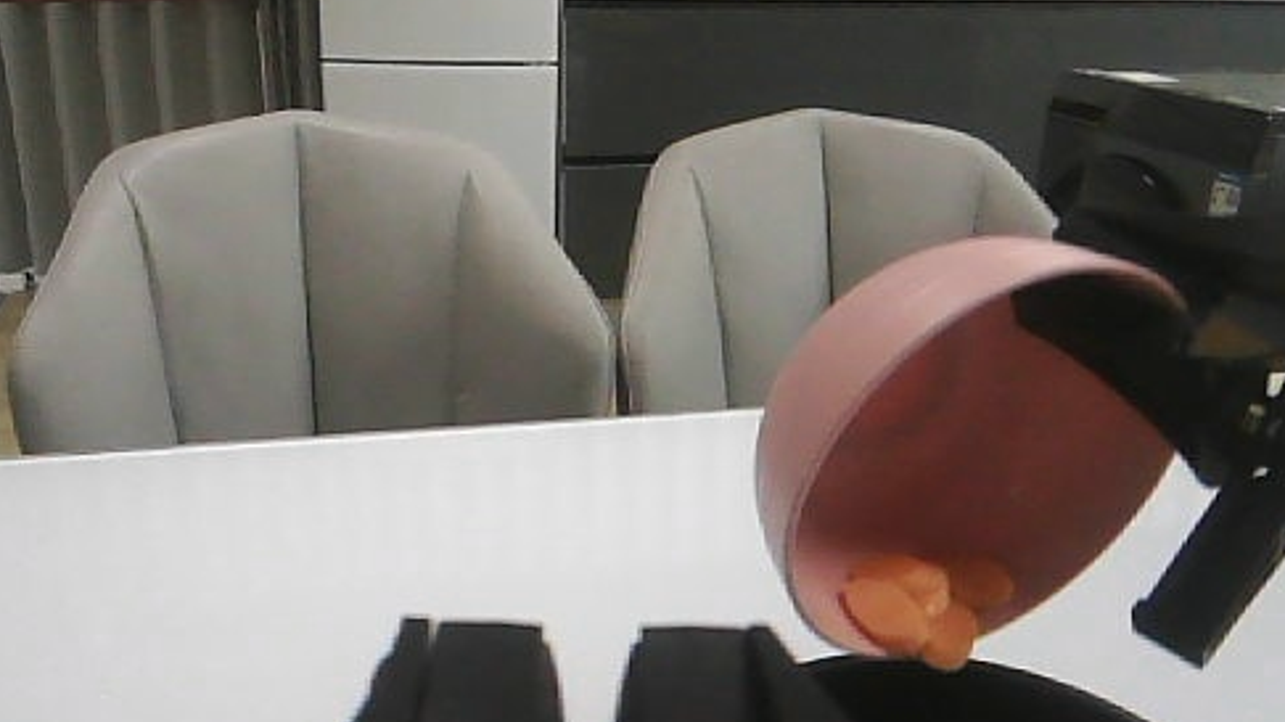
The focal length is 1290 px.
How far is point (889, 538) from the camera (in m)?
0.393
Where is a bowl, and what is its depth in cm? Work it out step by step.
Pixel: (932, 432)
Opposite edges: (760, 432), (1167, 461)
Size in the image = sqrt((1167 - 760)^2 + (461 - 432)^2) = 408 px
Real size: about 11.8 cm
Distance = focal length * real size / size in the image = 1290 * 11.8 / 408 = 37.3 cm
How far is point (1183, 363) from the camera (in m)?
0.326
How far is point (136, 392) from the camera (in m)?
1.039
